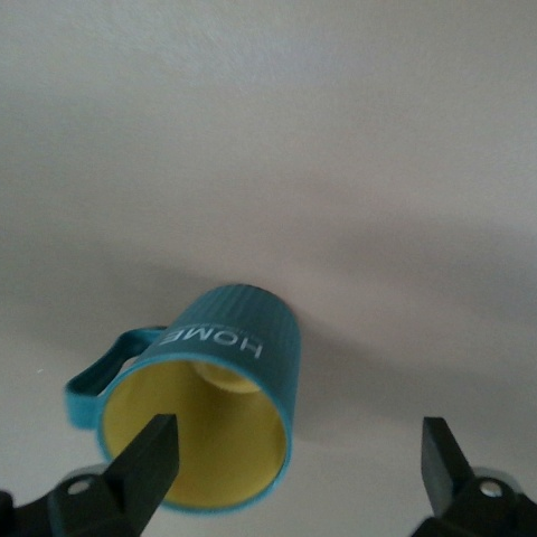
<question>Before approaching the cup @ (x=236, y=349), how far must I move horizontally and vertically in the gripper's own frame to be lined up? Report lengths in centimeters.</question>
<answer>3.0 cm to the left; 2.3 cm up</answer>
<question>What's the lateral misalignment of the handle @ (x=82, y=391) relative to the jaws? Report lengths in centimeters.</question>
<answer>10.4 cm to the left</answer>
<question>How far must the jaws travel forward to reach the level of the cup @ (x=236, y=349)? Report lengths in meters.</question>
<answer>About 0.026 m</answer>
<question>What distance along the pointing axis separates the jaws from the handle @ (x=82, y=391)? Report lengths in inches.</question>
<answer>About 1.3 in</answer>
